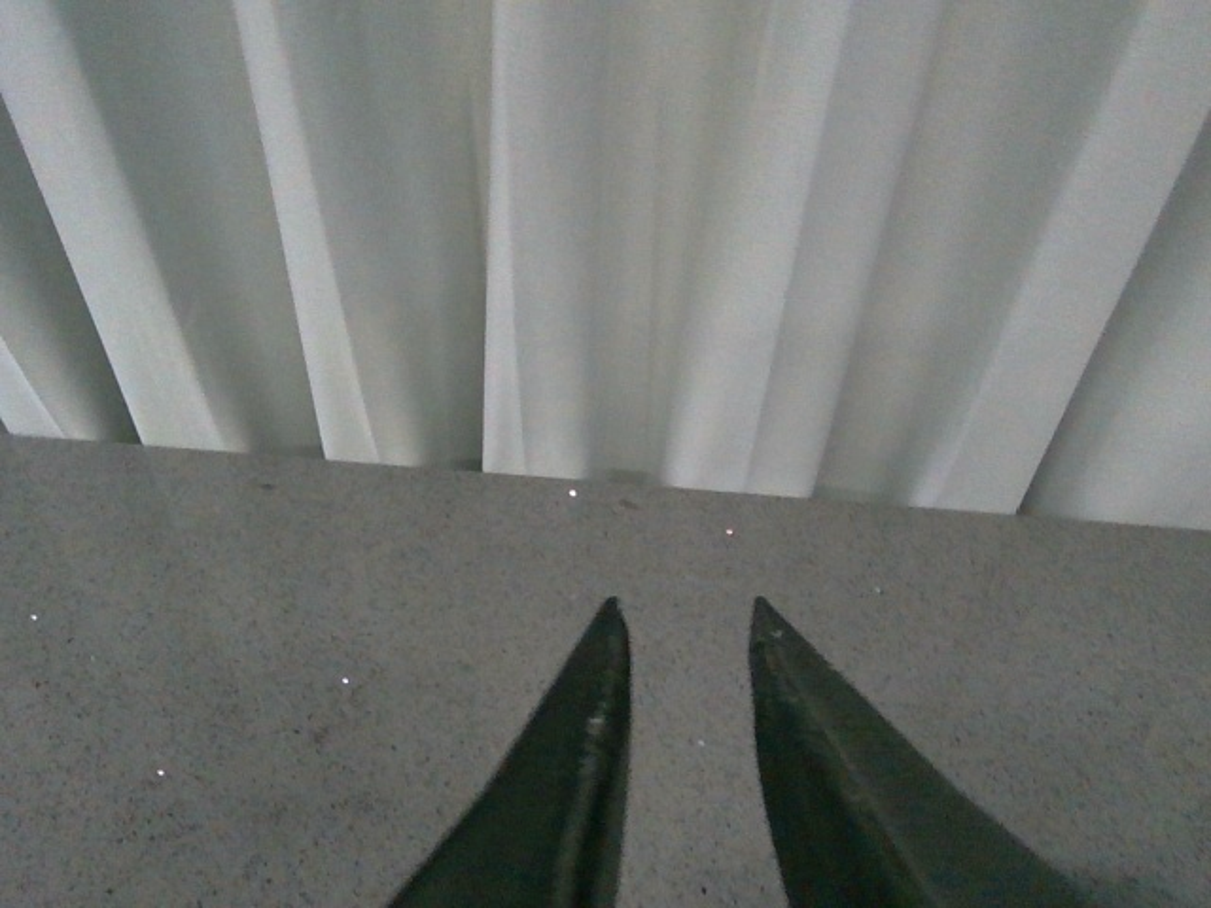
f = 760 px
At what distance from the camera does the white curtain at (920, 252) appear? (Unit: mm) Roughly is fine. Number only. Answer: 501
